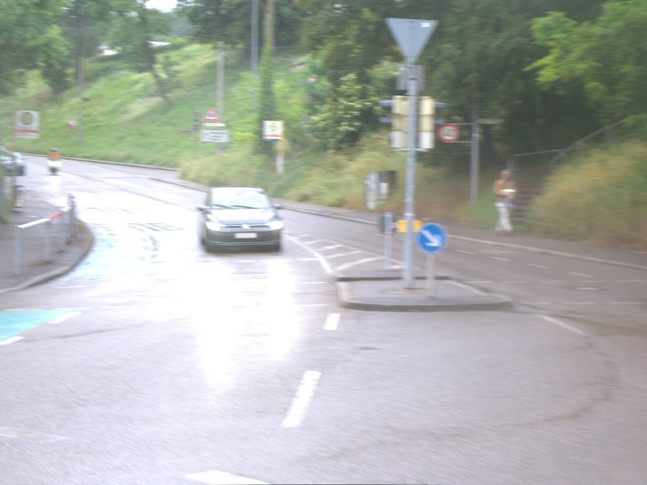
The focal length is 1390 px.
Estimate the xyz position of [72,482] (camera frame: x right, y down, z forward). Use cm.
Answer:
(-143, 136, 788)

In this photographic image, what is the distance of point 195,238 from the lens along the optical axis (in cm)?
3417

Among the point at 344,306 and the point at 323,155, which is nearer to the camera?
the point at 344,306

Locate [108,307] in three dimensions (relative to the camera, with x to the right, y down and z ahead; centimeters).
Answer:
(-303, 91, 1947)

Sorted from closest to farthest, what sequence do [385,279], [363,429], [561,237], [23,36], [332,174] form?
[363,429], [385,279], [561,237], [23,36], [332,174]

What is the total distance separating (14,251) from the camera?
28865 mm

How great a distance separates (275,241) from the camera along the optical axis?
107ft

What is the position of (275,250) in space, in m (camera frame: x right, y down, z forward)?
(-1.04, 0.17, 30.13)

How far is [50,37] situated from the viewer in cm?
3811

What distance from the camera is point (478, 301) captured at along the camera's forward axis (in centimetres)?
1902

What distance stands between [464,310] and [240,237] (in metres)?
13.7

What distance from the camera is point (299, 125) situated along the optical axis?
68543mm

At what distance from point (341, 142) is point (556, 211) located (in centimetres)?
2891

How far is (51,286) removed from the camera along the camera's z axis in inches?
920

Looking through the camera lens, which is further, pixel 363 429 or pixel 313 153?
pixel 313 153

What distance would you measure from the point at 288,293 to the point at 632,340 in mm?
7735

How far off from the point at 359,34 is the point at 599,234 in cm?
1800

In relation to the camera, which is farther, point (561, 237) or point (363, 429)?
point (561, 237)

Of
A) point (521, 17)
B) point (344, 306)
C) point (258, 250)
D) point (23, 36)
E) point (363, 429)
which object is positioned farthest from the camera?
point (521, 17)

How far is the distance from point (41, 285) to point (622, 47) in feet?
48.7

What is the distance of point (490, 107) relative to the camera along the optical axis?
46.4m

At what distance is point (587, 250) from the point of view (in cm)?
3048

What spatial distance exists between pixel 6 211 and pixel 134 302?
64.7 ft
